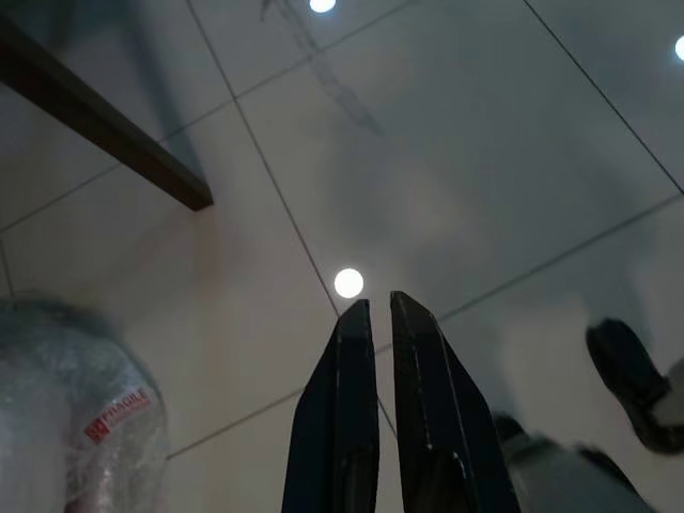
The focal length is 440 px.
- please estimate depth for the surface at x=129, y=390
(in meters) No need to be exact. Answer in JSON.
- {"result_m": 0.69}
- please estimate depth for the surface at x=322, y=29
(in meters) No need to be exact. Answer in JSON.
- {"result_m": 0.82}
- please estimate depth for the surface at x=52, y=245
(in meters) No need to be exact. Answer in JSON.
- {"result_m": 0.86}
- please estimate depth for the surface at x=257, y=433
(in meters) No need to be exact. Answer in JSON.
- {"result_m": 0.67}
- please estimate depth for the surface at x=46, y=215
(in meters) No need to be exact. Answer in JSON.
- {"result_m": 0.87}
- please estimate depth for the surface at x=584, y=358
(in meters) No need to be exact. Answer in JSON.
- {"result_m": 0.62}
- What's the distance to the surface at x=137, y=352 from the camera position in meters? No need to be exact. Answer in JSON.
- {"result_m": 0.74}
